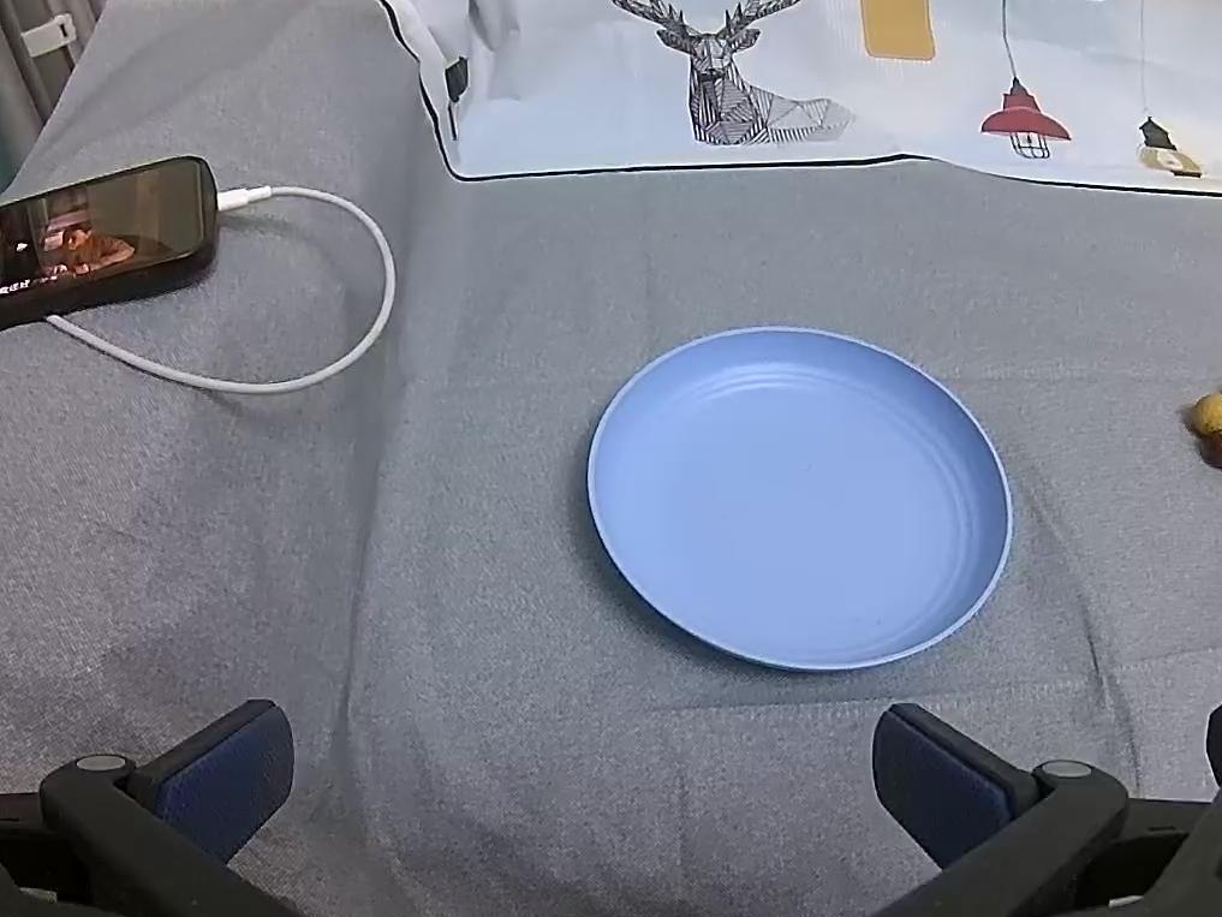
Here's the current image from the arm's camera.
In a horizontally flipped, selfie-style version of this photo, is the empty light blue plate at pixel [800, 498] on the right or left?
(1) left
(2) right
=> (1)
If the black phone were knocked straight sideways toward the farther of the photo's left and right edges, which edge would it head for, right or left?
(1) left
(2) right
=> (2)
